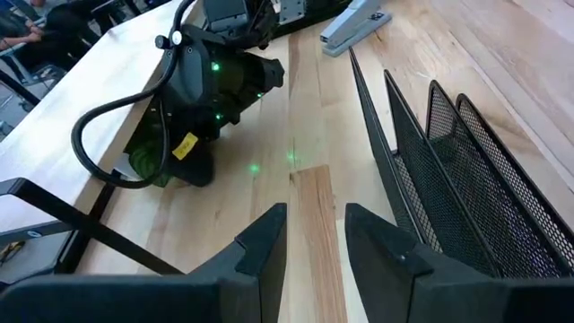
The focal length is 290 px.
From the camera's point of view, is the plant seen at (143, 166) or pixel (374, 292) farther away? The plant seen at (143, 166), I'd say.
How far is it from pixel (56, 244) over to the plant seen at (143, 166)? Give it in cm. They're about 20.8 centimeters apart.
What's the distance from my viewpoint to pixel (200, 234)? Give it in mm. Its depth is about 328 millimeters.
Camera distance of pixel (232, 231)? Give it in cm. Around 31.4 centimeters.
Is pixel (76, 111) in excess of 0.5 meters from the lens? no
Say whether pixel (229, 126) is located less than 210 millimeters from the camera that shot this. no
